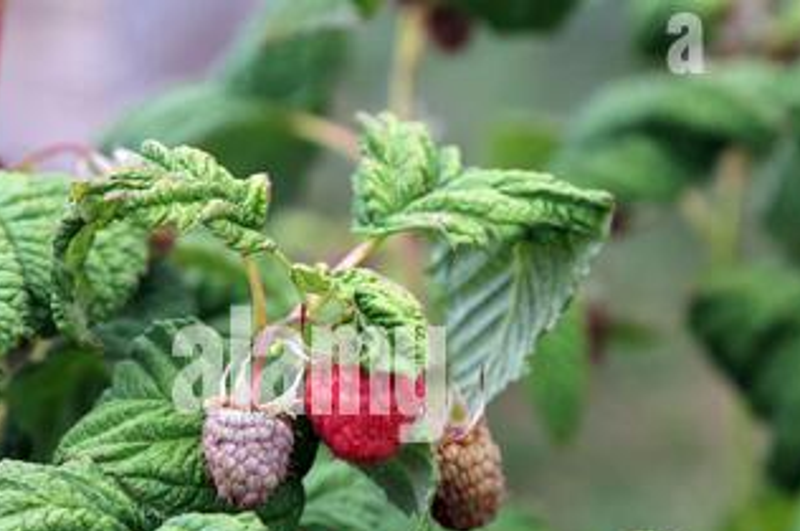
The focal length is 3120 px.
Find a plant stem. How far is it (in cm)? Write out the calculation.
Pixel: (256, 324)
Opposite edges: (251, 256), (256, 403)
Size in the image = sqrt((256 - 251)**2 + (403 - 256)**2) = 147 px
Actual size ~ 2.3 cm
Distance = focal length * actual size / size in the image = 3120 * 2.3 / 147 = 48.8 cm
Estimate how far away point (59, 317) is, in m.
0.509
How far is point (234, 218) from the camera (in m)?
0.472
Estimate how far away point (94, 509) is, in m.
0.480
